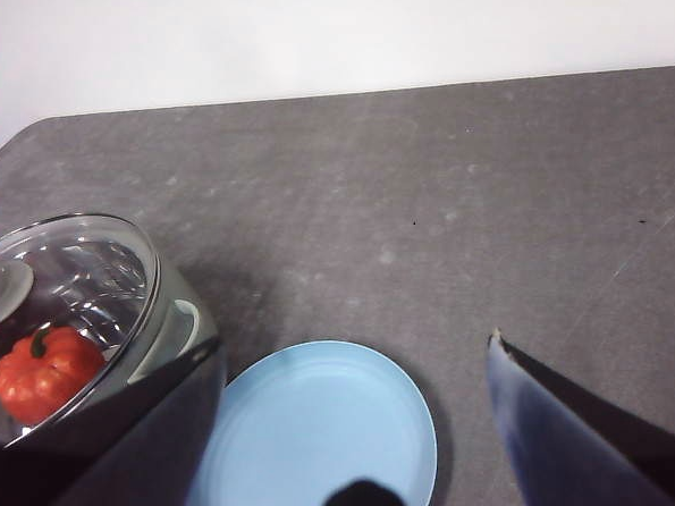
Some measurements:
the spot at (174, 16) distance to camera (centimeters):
77.4
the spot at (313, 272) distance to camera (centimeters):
55.1
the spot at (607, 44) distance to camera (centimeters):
64.3
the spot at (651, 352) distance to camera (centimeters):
39.9
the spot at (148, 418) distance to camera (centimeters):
8.9
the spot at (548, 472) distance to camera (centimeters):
9.7
